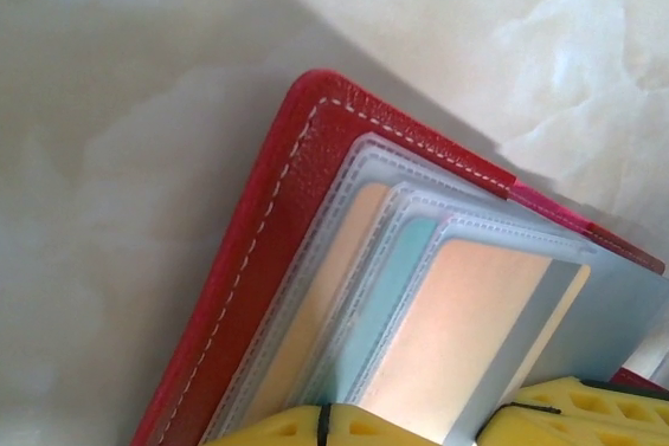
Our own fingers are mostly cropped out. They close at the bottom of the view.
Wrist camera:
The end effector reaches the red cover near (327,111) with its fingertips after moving 0.1 cm right, 6.1 cm up and 0.0 cm forward.
